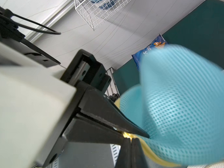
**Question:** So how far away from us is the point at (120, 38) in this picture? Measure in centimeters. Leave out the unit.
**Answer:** 63.7

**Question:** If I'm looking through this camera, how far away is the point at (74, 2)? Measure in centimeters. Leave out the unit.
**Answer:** 46.7

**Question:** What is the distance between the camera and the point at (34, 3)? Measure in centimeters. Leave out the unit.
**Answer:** 48.7

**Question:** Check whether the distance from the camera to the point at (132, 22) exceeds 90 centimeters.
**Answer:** No

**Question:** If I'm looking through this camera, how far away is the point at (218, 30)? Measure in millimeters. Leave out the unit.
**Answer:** 455

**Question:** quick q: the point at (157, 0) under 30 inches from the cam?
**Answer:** Yes

